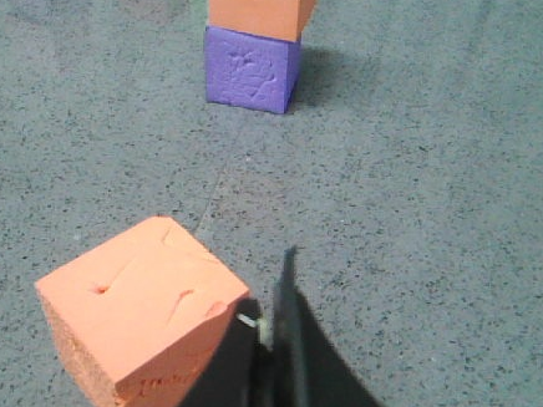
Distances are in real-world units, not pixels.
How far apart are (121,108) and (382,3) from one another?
0.283 meters

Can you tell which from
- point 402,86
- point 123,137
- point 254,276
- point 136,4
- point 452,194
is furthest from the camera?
point 136,4

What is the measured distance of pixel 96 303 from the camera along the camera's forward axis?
0.784ft

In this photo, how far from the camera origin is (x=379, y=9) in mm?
563

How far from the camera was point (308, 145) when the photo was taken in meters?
0.412

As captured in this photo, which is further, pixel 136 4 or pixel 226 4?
pixel 136 4

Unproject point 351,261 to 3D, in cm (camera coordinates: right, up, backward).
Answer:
(4.4, -3.2, -33.9)

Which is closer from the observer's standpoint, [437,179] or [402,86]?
[437,179]

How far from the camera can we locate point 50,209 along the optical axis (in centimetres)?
35.7

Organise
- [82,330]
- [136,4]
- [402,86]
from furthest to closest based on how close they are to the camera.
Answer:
[136,4], [402,86], [82,330]

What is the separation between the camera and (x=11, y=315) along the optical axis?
0.304 m

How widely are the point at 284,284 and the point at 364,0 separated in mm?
510

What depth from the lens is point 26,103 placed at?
430 mm

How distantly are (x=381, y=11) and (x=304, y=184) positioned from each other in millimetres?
256

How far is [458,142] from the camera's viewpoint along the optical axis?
422mm

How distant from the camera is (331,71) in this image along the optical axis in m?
0.482

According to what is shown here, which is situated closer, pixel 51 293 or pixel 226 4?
pixel 51 293

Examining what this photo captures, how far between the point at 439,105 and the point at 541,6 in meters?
0.217

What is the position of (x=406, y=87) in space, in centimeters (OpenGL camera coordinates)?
(10.4, 8.9, -47.0)

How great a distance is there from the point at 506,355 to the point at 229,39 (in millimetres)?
251

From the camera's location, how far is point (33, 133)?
0.406m

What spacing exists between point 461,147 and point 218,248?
18.7 centimetres

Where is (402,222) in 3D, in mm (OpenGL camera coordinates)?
(77, -11, -364)
